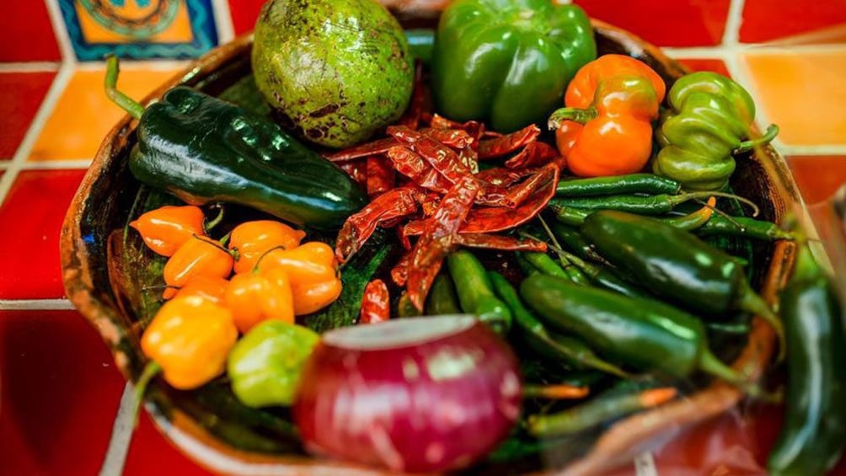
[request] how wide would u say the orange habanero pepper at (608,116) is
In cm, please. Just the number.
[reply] 6
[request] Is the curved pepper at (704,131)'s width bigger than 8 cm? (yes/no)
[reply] No.
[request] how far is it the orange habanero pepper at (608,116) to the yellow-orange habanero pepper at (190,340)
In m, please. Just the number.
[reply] 0.20
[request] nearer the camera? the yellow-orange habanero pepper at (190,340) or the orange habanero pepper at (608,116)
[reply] yellow-orange habanero pepper
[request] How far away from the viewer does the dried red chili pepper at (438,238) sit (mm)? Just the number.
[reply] 485
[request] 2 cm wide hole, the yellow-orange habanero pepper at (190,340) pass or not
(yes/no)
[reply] No.
